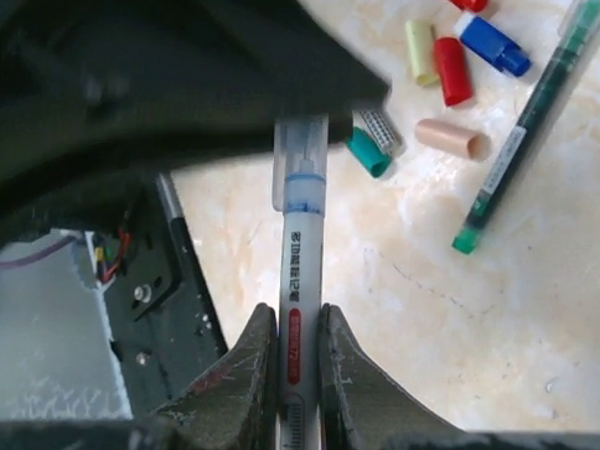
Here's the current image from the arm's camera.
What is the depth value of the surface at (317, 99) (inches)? Roughly 5.4 inches.
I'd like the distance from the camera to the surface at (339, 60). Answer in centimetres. Roughly 14.5 centimetres.
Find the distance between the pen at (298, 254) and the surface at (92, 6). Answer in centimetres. Roughly 7.5 centimetres.
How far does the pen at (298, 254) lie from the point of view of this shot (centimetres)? Roughly 14.2 centimetres.
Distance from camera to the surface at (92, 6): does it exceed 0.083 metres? Yes.
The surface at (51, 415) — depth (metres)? Roughly 0.508 metres.
